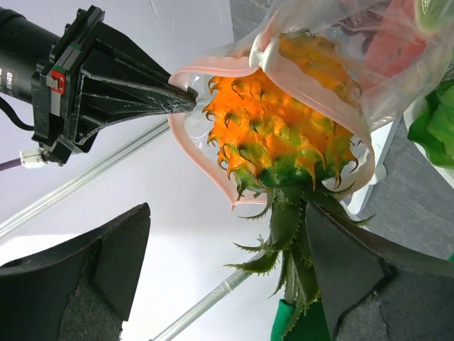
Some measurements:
> What's the along-axis gap between the gripper tips and the pineapple at (284, 128), in inches?
1.2 inches.
> State the lateral offset of the pineapple at (284, 128) with respect to the gripper tips. I need it in inches.
Around 1.2 inches right.
